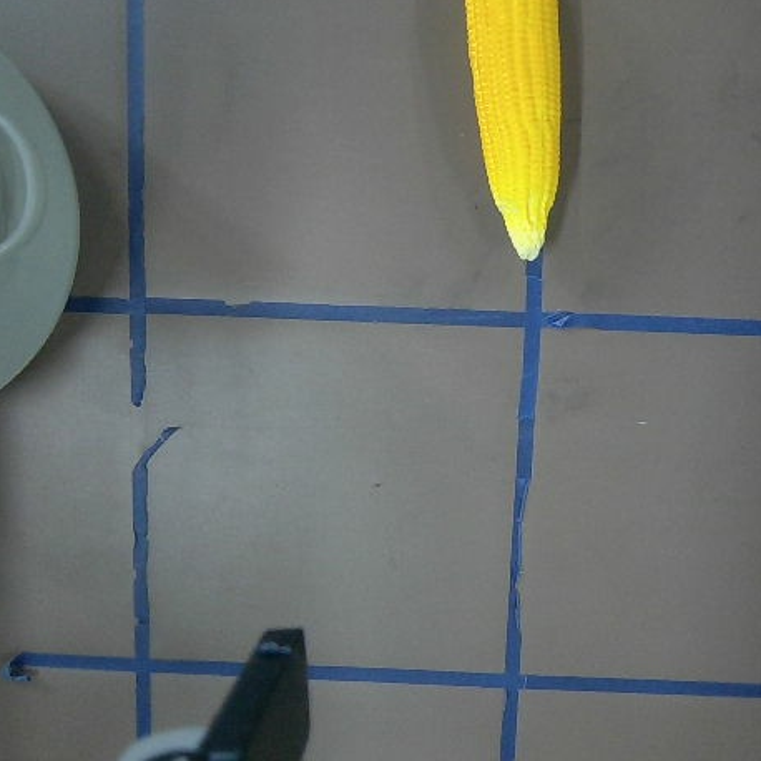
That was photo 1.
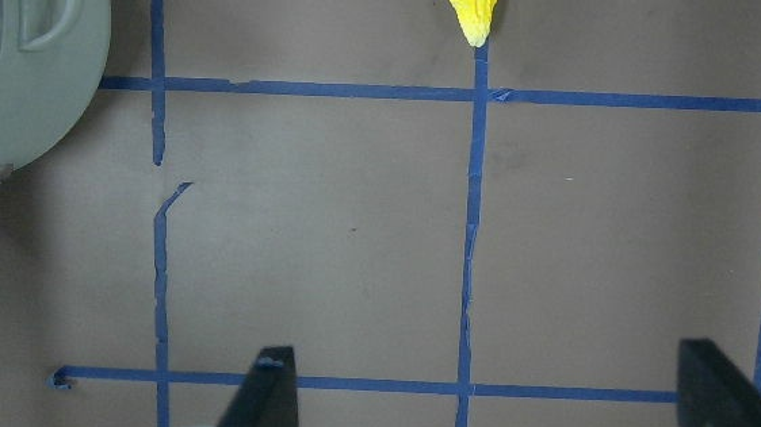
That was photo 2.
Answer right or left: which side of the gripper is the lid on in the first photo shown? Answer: left
